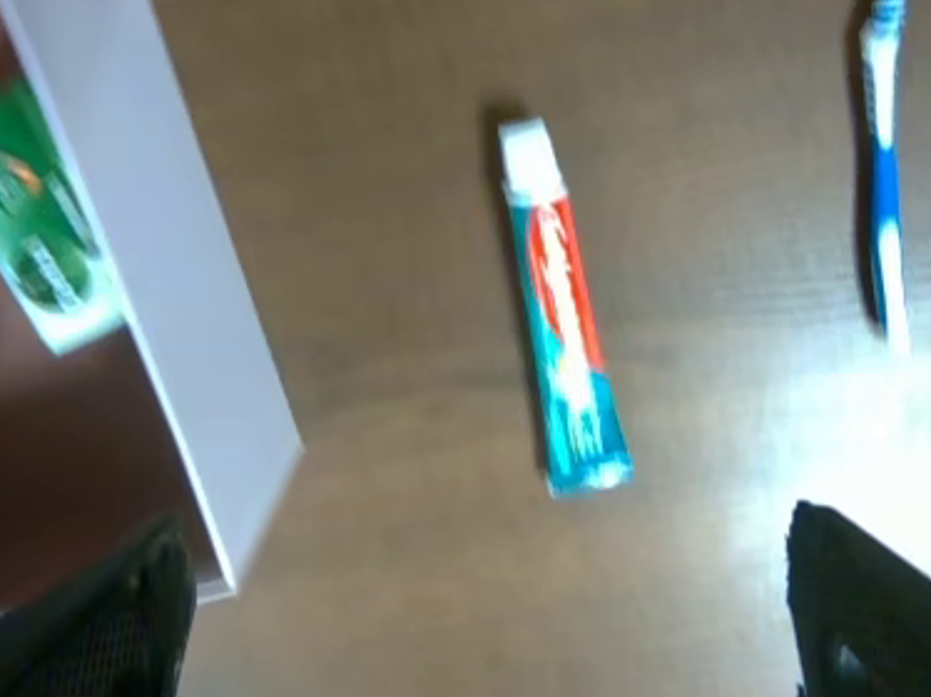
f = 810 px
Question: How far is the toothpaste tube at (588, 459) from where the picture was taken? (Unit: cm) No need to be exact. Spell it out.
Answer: Thirty-one centimetres

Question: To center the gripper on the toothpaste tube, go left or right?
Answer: Right

